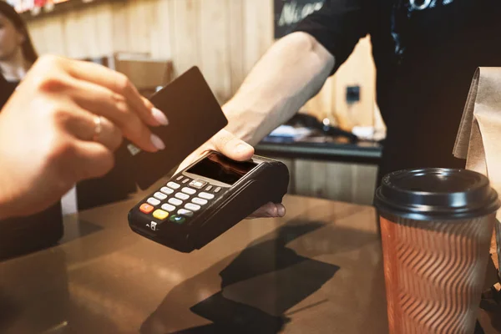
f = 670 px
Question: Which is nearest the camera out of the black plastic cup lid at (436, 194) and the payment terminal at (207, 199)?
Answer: black plastic cup lid

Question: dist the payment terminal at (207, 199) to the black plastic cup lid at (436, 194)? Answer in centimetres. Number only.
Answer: 20.7

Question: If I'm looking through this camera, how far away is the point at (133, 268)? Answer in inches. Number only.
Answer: 26.8

